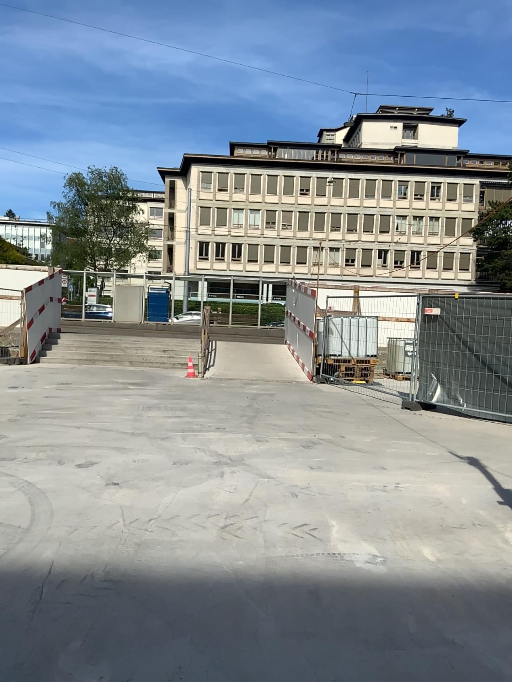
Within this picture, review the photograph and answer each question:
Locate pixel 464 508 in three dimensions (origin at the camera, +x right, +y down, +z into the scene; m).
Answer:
(1.75, 1.47, 4.75)

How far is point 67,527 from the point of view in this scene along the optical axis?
398 cm

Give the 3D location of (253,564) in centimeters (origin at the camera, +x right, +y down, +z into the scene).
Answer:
(-1, 145, 357)

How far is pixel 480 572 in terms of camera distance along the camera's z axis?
3592 mm

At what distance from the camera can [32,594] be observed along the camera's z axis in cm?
307

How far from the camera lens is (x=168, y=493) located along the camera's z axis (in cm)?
480

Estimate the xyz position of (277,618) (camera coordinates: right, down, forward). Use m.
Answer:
(0.12, 1.50, 3.00)

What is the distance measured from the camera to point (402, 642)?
9.29ft

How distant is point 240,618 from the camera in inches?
117

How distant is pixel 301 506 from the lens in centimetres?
464

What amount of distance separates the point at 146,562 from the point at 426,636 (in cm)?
167

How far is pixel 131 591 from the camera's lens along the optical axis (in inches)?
124

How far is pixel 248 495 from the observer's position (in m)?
4.81

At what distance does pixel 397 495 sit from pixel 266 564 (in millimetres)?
1842
